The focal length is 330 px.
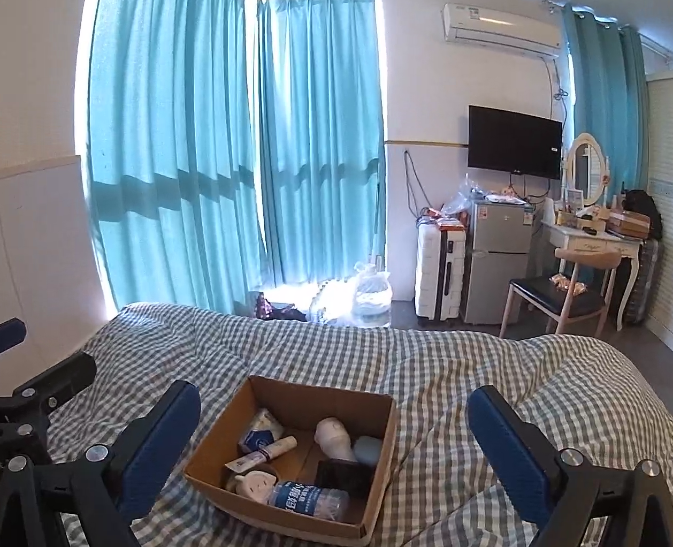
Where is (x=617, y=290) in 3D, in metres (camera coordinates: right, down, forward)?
(2.096, 0.092, 1.799)

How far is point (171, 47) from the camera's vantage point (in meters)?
1.133

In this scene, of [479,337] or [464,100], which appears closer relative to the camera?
[479,337]

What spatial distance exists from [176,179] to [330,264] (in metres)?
1.422

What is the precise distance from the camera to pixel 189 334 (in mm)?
755

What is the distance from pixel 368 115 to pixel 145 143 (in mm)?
1564

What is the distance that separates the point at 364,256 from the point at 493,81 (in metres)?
1.647

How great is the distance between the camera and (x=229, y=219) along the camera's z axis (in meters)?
1.859

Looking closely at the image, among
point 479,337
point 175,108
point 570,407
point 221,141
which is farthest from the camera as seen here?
point 221,141

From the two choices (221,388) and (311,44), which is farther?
(311,44)

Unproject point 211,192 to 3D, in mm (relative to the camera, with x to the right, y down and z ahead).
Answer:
(-676, -442, 1667)

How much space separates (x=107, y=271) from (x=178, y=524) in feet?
3.102

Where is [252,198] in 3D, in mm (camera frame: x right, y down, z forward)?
(-590, -535, 2245)

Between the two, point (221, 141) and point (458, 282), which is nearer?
point (221, 141)

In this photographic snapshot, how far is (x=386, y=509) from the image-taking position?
1.120ft

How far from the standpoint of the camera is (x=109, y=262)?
1009mm

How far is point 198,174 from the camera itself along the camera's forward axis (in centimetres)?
153.6

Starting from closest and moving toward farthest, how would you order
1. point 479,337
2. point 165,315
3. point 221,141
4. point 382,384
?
point 382,384, point 479,337, point 165,315, point 221,141

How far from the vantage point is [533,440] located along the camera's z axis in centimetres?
6.9

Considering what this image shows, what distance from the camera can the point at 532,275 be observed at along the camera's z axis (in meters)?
1.970

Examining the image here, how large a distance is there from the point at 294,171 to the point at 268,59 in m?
0.912

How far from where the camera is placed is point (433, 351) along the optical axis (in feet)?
2.023

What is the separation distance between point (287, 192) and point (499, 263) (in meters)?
1.561
